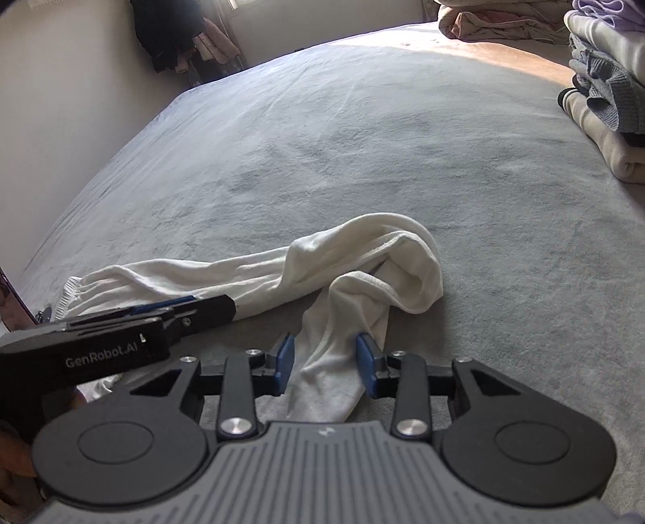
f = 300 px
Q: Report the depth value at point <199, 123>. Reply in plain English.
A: The image puts point <199, 123> at a depth of 71.5 cm.
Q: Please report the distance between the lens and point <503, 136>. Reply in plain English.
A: The camera sees point <503, 136> at a depth of 25.2 cm.
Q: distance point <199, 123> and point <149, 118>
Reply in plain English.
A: As the crow flies, point <199, 123> to point <149, 118> is 167.6 cm.
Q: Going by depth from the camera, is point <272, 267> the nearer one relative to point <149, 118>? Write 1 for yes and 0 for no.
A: 1
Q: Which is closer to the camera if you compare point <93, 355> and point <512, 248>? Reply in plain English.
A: Out of point <93, 355> and point <512, 248>, closest to the camera is point <93, 355>.
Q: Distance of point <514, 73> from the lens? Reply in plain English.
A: From the lens, point <514, 73> is about 34.9 cm away.
